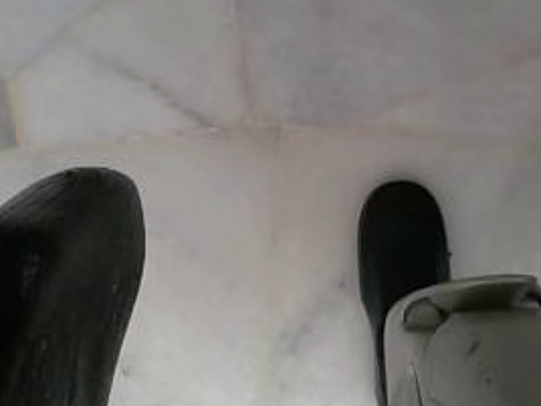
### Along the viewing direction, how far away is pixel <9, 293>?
Depth: 6.9 cm.

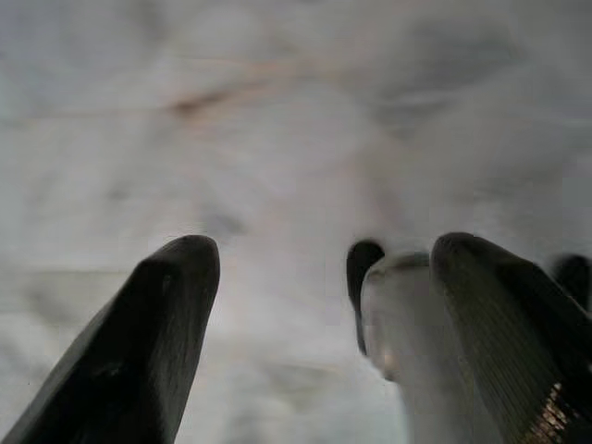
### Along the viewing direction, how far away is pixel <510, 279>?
Depth: 7.1 cm.

